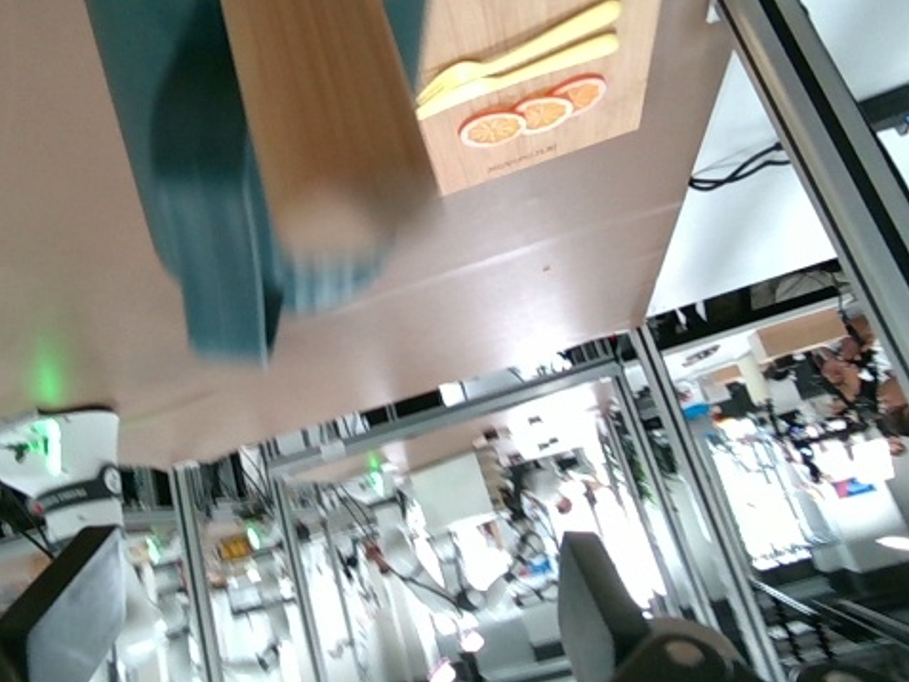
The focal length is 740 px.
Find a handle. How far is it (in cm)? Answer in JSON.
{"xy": [595, 18], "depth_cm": 52.6}
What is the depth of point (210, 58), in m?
0.128
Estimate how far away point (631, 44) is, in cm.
58.2
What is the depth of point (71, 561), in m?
0.133
